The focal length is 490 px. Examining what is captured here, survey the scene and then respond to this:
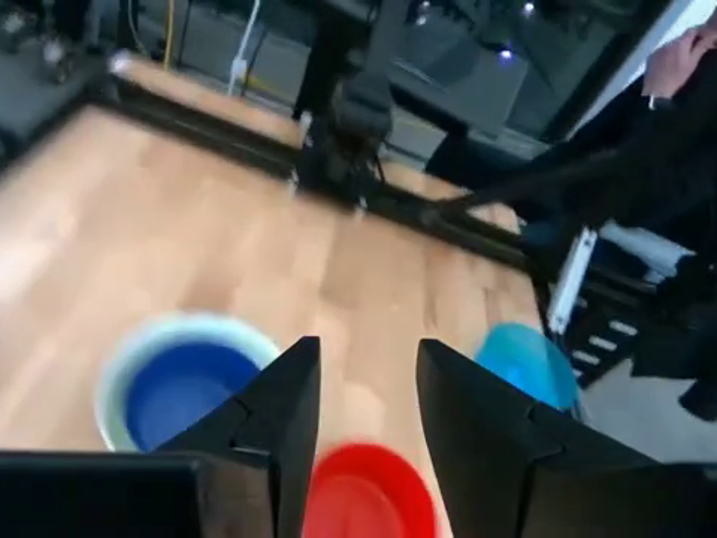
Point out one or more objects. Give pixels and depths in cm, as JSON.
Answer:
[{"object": "pale bowl", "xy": [124, 392], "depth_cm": 37.0}]

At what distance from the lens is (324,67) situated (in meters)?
0.972

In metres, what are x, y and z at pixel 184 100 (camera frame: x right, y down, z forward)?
(-0.278, -0.267, 0.750)

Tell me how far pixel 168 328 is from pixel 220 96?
0.528 metres

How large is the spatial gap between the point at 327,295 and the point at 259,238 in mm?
116

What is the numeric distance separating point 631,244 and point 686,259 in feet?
0.945

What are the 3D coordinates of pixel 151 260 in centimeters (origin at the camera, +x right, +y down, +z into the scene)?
(-23.1, -0.9, 52.1)

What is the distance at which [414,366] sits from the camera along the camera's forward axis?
1.881 feet

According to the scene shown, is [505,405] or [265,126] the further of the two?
[265,126]

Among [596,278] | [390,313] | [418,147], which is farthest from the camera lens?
[418,147]

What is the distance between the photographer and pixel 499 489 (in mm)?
68

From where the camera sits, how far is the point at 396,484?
439mm

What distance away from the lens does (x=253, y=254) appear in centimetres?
59.2

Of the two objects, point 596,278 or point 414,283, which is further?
point 596,278

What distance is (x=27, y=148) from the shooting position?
54.9 centimetres

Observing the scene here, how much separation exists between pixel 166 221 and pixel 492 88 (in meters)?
0.922

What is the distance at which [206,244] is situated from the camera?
1.878ft

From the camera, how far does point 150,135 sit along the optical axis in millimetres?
669
